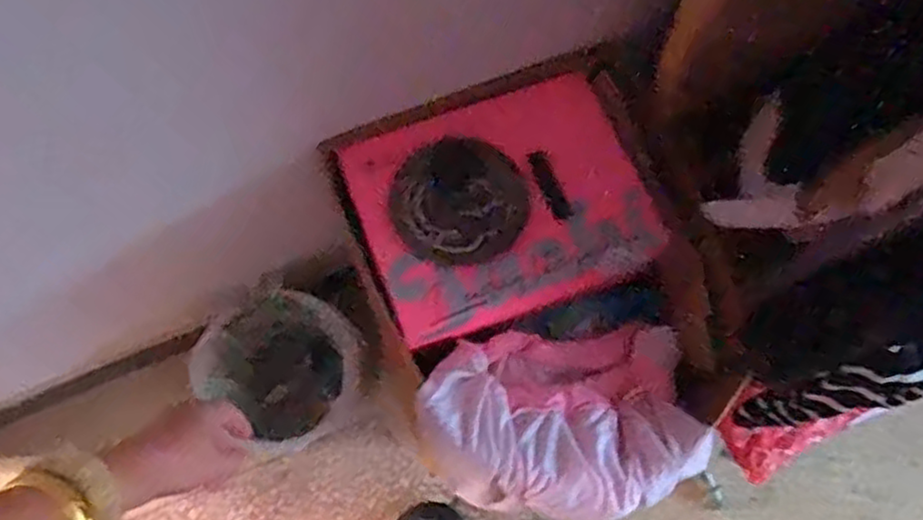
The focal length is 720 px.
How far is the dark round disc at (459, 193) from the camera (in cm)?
76.0
